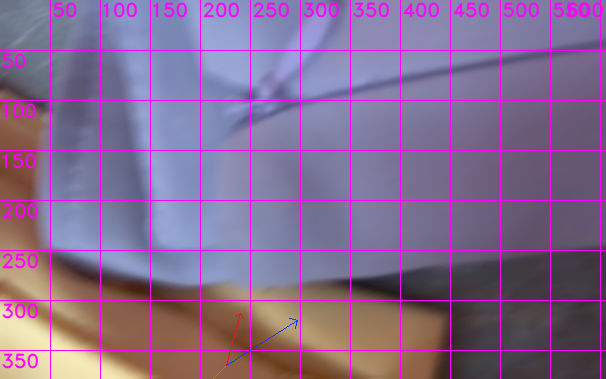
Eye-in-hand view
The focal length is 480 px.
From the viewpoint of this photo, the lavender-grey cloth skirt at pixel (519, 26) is 2.8 inches away.
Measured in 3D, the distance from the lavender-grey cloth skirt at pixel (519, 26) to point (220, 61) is 2.0 inches.
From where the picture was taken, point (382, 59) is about 3.1 inches away.
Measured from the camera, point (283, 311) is 4.2 inches away.
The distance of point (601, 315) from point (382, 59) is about 2.3 inches.
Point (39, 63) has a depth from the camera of 5.7 inches.
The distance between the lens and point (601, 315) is 3.1 inches.
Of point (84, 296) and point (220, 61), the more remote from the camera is point (84, 296).
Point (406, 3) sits 3.0 inches from the camera.
